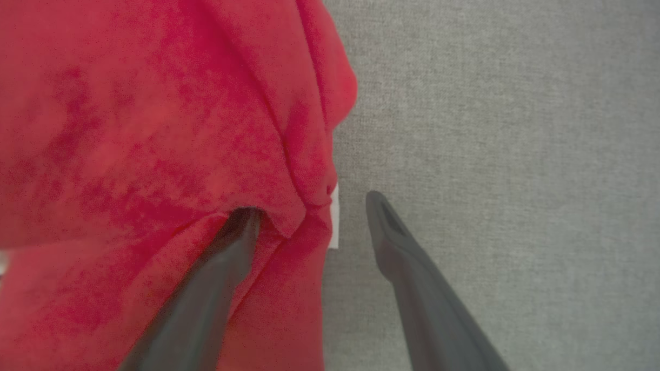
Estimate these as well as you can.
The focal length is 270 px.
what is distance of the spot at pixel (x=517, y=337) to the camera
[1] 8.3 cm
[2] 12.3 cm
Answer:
[2] 12.3 cm
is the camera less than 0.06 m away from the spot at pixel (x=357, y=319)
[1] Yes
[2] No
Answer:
[2] No
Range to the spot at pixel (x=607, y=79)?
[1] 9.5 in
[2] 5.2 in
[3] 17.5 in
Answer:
[2] 5.2 in
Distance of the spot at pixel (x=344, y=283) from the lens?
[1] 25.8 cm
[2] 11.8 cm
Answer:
[2] 11.8 cm
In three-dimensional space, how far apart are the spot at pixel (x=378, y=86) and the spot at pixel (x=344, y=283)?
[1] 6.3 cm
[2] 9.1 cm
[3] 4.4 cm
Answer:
[2] 9.1 cm
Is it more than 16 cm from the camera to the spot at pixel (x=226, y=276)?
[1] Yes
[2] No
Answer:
[2] No
